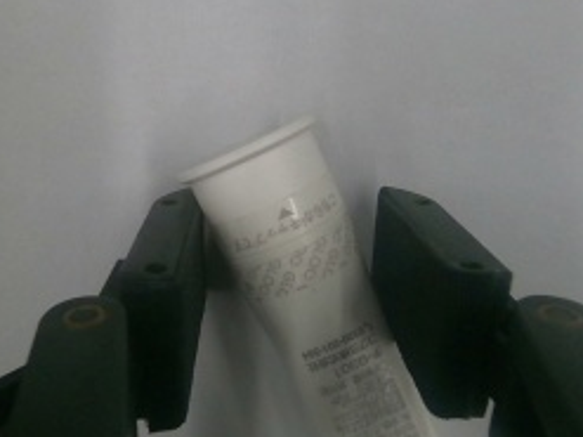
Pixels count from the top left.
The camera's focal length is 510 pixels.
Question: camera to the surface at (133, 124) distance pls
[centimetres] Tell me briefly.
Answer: Close to 10.2 centimetres.

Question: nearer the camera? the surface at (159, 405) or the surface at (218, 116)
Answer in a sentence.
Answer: The surface at (159, 405) is in front.

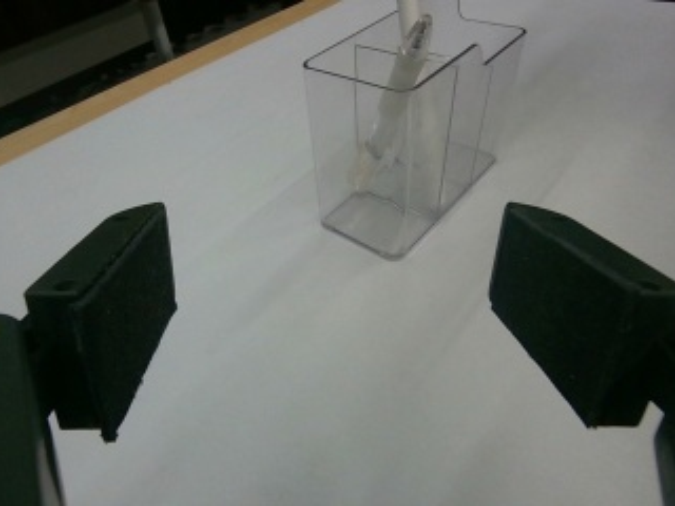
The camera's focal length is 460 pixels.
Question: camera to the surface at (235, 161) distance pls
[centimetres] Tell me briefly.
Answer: Close to 35.0 centimetres.

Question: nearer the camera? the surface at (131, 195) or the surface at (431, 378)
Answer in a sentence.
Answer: The surface at (431, 378) is in front.

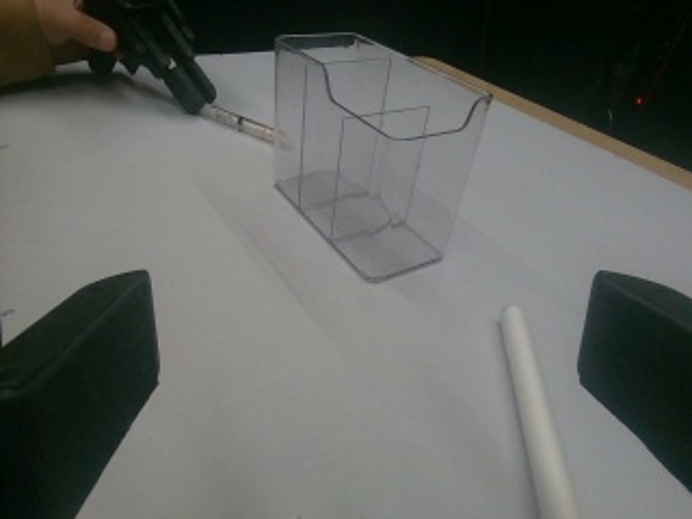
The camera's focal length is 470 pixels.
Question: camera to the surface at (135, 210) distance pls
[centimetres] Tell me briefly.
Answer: Close to 29.5 centimetres.

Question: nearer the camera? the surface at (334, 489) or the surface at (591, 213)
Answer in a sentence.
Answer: The surface at (334, 489) is in front.

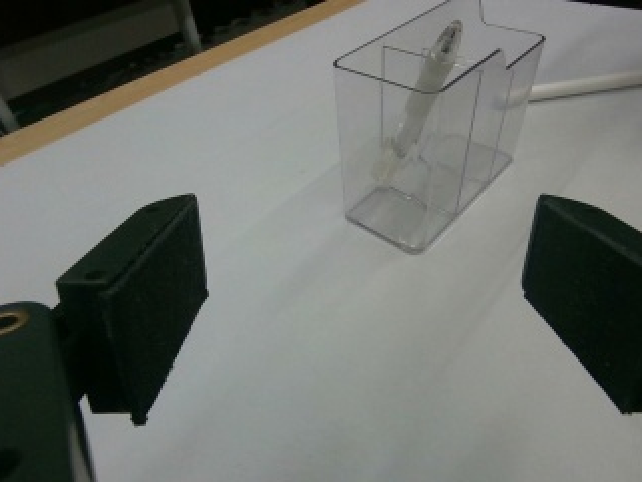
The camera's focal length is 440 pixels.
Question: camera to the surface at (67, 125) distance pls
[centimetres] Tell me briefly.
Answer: Close to 45.6 centimetres.

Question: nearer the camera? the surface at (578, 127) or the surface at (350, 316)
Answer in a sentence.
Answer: The surface at (350, 316) is in front.

